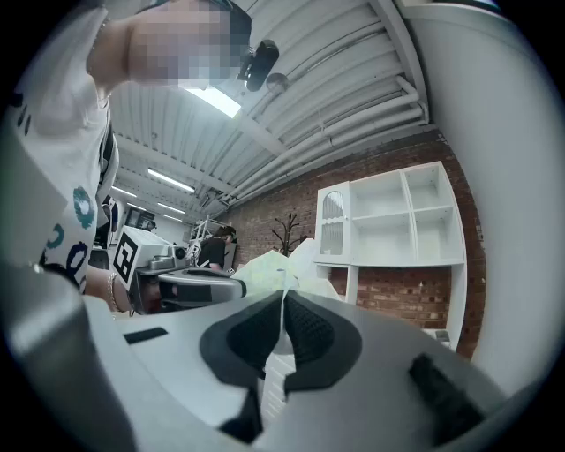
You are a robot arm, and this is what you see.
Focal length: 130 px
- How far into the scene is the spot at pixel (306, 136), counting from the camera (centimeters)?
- about 162.8 cm
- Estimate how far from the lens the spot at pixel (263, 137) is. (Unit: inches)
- about 62.9 in
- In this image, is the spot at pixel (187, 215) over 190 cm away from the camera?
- yes
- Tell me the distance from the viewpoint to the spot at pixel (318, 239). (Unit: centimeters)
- about 103.8 cm
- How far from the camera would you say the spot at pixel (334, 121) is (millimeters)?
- about 1328 mm
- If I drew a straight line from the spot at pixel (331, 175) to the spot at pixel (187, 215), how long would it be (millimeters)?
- about 4534 mm
